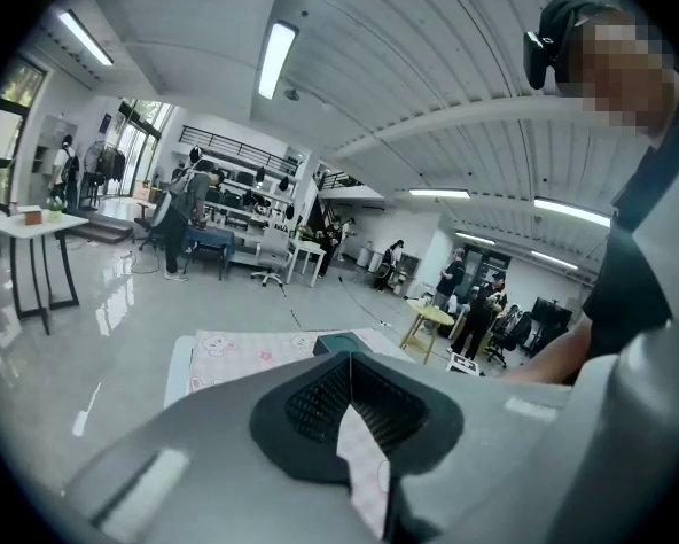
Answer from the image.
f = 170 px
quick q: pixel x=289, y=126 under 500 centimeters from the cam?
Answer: Yes
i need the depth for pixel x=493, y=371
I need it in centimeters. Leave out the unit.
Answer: 206.1
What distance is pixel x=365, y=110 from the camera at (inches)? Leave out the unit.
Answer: 69.2
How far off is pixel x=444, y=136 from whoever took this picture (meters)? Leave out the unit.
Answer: 1.646
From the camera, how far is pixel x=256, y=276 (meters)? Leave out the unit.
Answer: 2.859
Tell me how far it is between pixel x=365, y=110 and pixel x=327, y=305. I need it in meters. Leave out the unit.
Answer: 2.896
